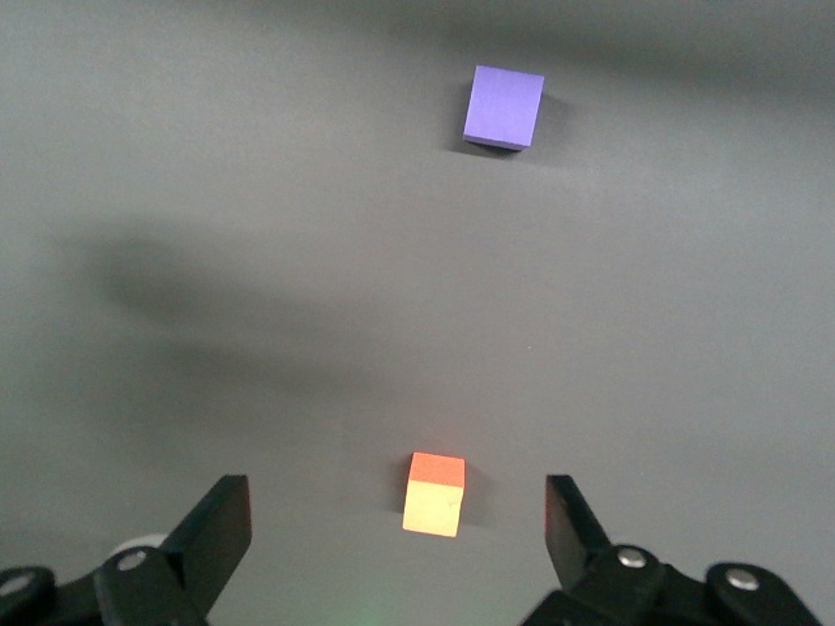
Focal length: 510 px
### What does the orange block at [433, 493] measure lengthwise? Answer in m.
0.086 m

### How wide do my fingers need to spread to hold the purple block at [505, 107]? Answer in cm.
6.3 cm

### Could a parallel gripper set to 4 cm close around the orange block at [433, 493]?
no

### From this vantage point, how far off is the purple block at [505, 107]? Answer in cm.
45.2 cm

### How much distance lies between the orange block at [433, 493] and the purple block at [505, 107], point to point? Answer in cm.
39.6 cm

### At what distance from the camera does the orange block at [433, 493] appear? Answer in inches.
21.5 in

